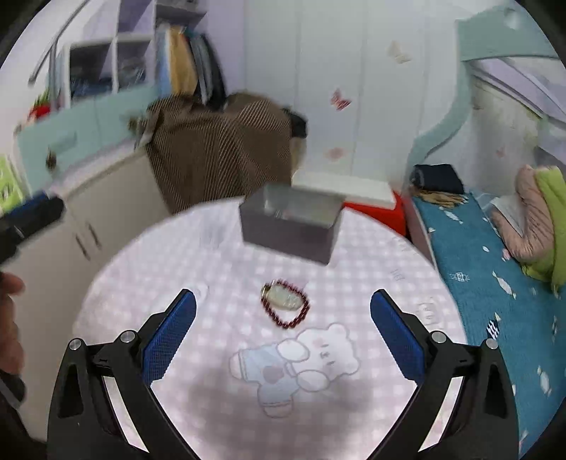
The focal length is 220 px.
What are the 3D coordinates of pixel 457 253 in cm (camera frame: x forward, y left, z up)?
(69.7, -73.1, -9.8)

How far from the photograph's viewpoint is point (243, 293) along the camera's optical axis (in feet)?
0.901

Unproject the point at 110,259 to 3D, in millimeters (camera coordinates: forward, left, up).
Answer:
(684, 707, -119)

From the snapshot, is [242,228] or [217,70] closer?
[242,228]

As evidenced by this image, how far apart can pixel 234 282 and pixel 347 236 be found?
0.205 m

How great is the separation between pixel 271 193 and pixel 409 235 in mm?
1076

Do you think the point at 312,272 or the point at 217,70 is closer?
the point at 312,272

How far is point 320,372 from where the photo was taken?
0.617 ft

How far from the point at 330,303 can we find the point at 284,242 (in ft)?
0.361

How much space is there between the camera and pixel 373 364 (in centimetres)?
18.8

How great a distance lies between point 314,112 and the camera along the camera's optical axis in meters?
1.223

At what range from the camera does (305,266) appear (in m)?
0.313

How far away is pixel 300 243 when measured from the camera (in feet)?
1.008

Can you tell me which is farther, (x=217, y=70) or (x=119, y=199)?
(x=217, y=70)

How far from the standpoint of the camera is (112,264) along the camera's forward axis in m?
0.305

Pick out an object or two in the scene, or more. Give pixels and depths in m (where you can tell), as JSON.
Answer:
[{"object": "open grey rectangular box", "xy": [290, 226], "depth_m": 0.296}, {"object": "dark red bead bracelet", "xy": [286, 305]}]

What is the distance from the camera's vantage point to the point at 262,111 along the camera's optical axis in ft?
2.740

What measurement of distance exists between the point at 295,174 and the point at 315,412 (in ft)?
4.413
